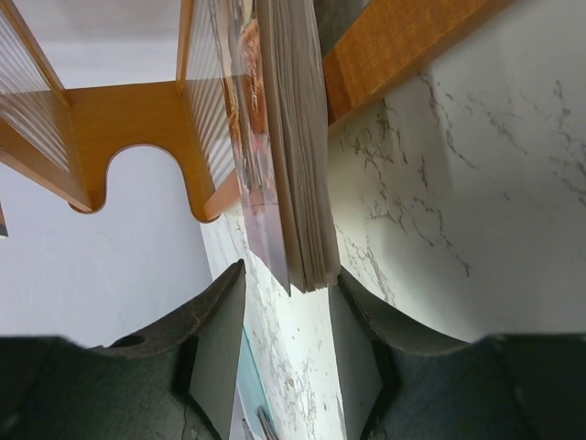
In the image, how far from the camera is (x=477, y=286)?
0.358 feet

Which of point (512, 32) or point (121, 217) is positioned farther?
point (121, 217)

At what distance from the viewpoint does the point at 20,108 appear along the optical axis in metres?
0.243

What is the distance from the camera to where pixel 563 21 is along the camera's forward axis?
0.240 ft

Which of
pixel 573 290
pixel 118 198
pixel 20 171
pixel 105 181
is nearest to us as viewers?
pixel 573 290

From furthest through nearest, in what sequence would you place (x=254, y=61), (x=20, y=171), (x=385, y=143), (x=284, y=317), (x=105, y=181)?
(x=105, y=181) → (x=284, y=317) → (x=20, y=171) → (x=385, y=143) → (x=254, y=61)

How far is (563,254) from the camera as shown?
0.083 metres

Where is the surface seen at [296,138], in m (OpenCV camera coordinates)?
(0.002, -0.025, 0.110)

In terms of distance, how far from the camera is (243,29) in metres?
0.122

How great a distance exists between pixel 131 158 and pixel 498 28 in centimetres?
79.7

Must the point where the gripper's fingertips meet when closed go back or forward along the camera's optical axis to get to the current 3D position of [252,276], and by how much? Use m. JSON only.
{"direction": "forward", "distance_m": 0.254}

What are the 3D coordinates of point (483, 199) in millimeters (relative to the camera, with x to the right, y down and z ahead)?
(54, -6, 100)

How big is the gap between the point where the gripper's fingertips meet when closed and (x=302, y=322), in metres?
0.137

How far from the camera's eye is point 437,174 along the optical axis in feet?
0.376

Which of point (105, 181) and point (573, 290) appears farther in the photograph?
point (105, 181)

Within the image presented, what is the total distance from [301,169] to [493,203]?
0.181 feet

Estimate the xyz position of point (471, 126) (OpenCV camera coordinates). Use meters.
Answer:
(0.050, -0.026, 0.099)

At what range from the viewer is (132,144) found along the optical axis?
44.0 cm

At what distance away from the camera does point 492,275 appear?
10.3 cm

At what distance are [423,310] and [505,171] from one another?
6.4cm

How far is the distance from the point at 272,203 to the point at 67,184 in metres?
0.274

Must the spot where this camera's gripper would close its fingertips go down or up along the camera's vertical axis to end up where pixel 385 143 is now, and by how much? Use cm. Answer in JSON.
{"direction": "up", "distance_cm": 5.0}

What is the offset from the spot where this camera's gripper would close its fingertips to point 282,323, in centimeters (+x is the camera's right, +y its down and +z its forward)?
(-0.6, 7.3, 18.0)

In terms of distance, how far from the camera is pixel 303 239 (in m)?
0.114

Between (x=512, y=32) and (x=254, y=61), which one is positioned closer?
(x=512, y=32)

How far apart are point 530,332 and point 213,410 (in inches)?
3.35

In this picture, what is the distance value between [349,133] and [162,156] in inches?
28.22
